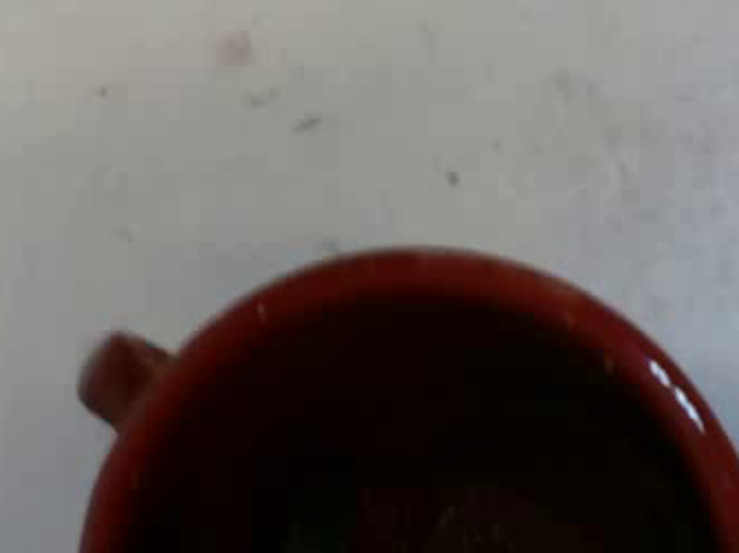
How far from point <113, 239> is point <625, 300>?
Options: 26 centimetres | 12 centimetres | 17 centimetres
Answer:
12 centimetres
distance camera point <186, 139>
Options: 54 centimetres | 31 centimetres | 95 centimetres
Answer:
31 centimetres
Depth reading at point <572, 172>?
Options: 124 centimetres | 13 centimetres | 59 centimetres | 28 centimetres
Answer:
28 centimetres
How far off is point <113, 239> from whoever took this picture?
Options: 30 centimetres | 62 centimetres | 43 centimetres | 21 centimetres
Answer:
30 centimetres
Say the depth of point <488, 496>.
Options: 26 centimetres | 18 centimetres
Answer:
26 centimetres
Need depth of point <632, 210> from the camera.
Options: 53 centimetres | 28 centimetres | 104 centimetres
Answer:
28 centimetres
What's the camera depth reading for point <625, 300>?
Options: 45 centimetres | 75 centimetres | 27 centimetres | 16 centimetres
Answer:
27 centimetres
